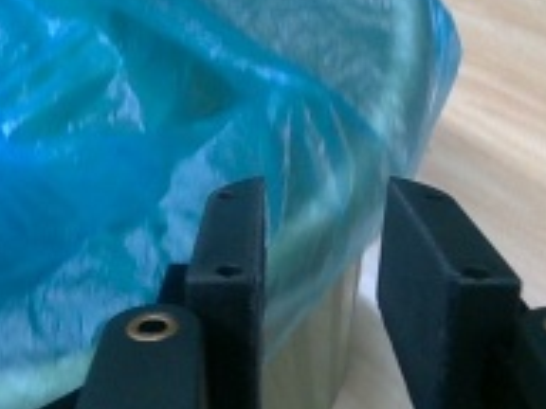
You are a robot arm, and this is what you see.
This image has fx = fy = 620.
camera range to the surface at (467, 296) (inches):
2.9
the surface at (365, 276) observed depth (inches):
13.3
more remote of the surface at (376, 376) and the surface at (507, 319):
surface at (376, 376)
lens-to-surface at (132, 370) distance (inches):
2.4
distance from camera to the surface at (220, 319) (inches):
2.9
